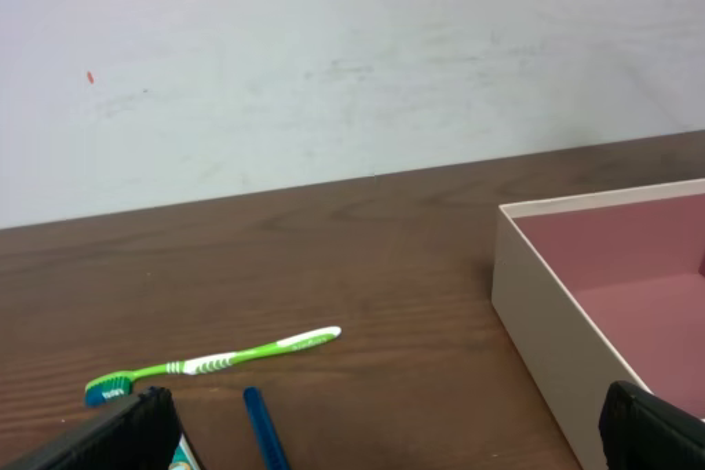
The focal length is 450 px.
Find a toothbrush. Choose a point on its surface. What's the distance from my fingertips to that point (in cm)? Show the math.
Where the fingertips would meet: at (374, 407), depth ≈ 9.5 cm
Toothbrush: at (109, 386), depth ≈ 31.4 cm
Ahead = object depth − fingertip depth = 31.4 − 9.5 = 21.9 cm
Right of the fingertips ≈ -19.0 cm
Down from the fingertips ≈ 6.3 cm
Total distance = √(ahead² + right² + down²) = √(21.9² + (-19.0)² + 6.3²) = 29.7 cm
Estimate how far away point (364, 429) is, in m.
0.282
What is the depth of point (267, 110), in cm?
55.4
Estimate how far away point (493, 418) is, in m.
0.281
